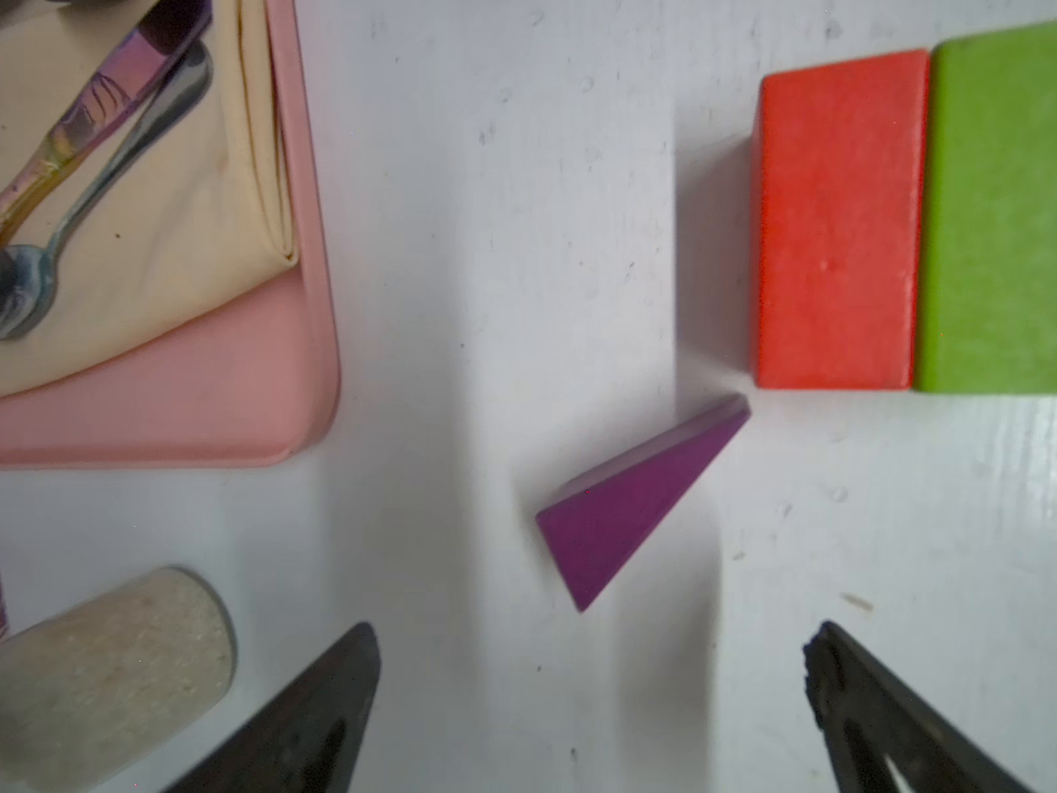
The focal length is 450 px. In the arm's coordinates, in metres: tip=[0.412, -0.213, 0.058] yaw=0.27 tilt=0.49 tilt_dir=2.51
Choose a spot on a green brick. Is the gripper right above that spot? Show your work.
Green brick: pixel (1028, 89)
Going straight down, the gripper lands at: (637, 548)
Error right in the picture ≈ 0.075 m
Error up in the picture ≈ 0.100 m
Picture right, in the arm's axes = (cos(yaw), sin(yaw)) = (cos(0.27), sin(0.27)) = (0.964, 0.267)
Picture up, in the arm's axes = (-sin(yaw), cos(yaw)) = (-0.267, 0.964)
Move = error right × picture right + error up × picture up = 0.075 × (0.964, 0.267) + 0.100 × (-0.267, 0.964) = (0.046, 0.116) m
Target = tip + move = (0.412, -0.213) + (0.046, 0.116) = (0.458, -0.097) m
Length of the move = √(0.046² + 0.116²) = 0.125 m
Lined up (within 0.02 m)? 0.125 ≥ 0.02, so no
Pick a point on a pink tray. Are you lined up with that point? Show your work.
Pink tray: pixel (226, 394)
Going straight down, the gripper lands at: (637, 548)
Error right in the picture ≈ -0.162 m
Error up in the picture ≈ 0.041 m
Picture right, in the arm's axes = (cos(yaw), sin(yaw)) = (cos(0.27), sin(0.27)) = (0.964, 0.267)
Picture up, in the arm's axes = (-sin(yaw), cos(yaw)) = (-0.267, 0.964)
Move = error right × picture right + error up × picture up = -0.162 × (0.964, 0.267) + 0.041 × (-0.267, 0.964) = (-0.167, -0.004) m
Target = tip + move = (0.412, -0.213) + (-0.167, -0.004) = (0.245, -0.217) m
Length of the move = √((-0.167)² + (-0.004)²) = 0.167 m
Lined up (within 0.02 m)? 0.167 ≥ 0.02, so no
